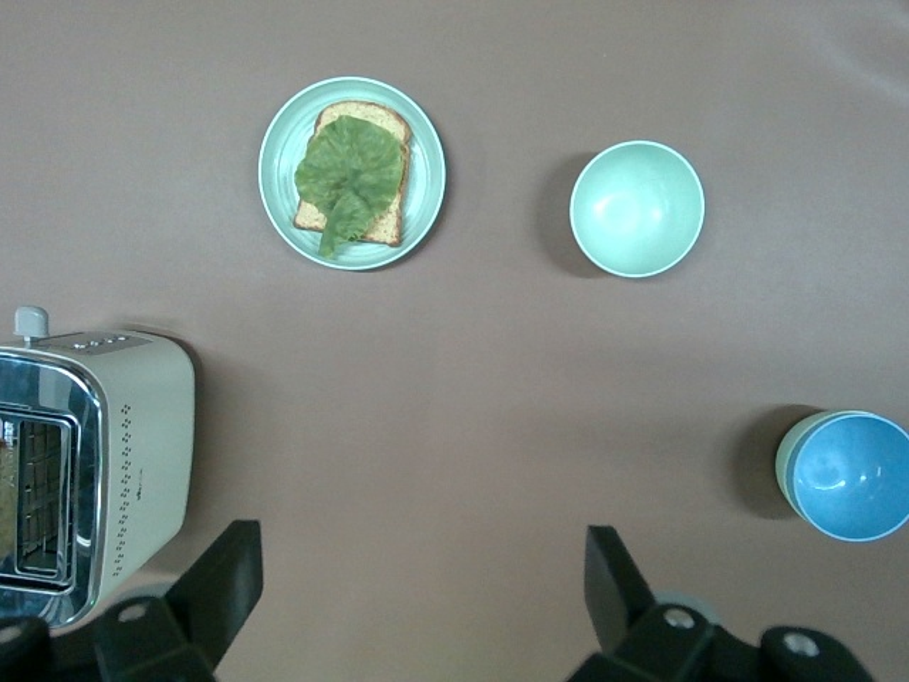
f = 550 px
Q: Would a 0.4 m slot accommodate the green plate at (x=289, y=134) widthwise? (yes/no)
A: Yes
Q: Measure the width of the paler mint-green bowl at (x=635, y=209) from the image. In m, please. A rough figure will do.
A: I'd say 0.13 m.
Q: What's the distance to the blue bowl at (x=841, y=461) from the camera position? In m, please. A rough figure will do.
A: 0.61 m from the camera.
